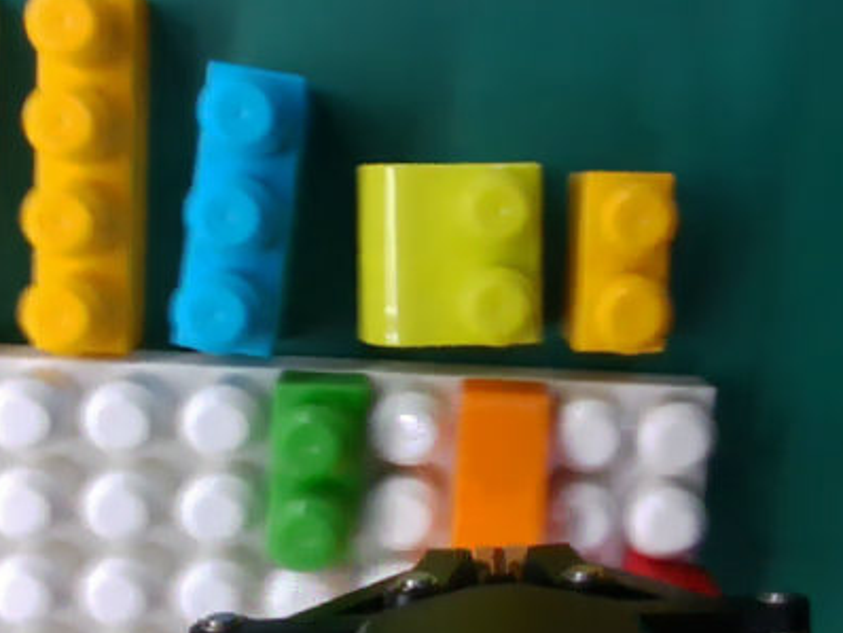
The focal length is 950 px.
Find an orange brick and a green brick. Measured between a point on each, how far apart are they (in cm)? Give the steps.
Orange brick: at (503, 460), depth ≈ 32.9 cm
Green brick: at (316, 471), depth ≈ 31.5 cm
Gap across the image ≈ 6.1 cm
Depth gap = 32.9 - 31.5 = 1.4 cm
Total distance = sqrt(gap across the image^2 + depth gap^2) = sqrt(6.1^2 + 1.4^2) = 6.3 cm
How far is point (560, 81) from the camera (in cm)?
36.4
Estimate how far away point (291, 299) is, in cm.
36.6
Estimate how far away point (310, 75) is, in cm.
35.7
